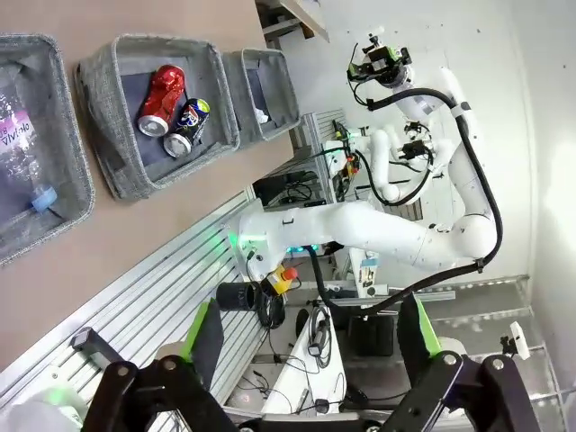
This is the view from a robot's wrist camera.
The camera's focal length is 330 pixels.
(1) Find out if the point at x=295, y=181 is farther than 4.3 m from the camera
Reply YES or NO.
Solution: NO
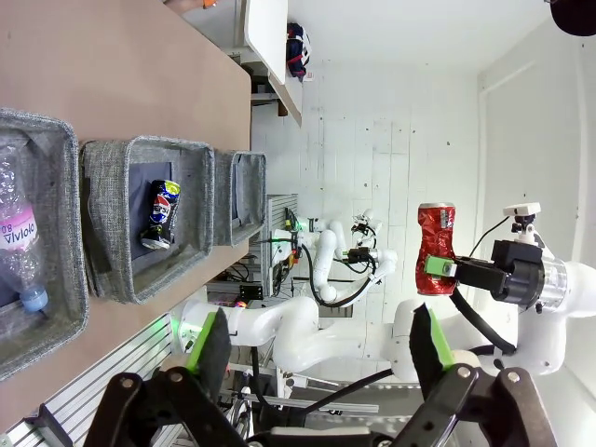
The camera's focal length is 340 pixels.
(2) Find out if the point at x=582, y=160 is farther than 2.9 m from the camera
Reply YES or NO.
Solution: NO
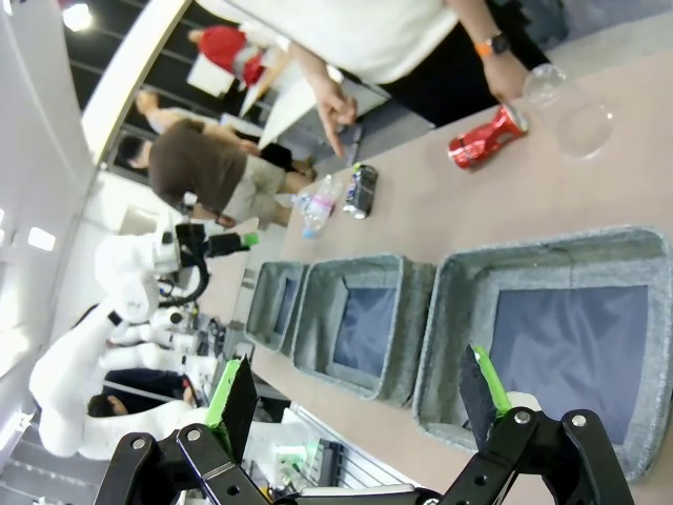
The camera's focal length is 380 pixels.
(3) Find out if the point at x=188, y=74 is farther than 2.5 m from the camera
Reply YES or NO.
Solution: YES
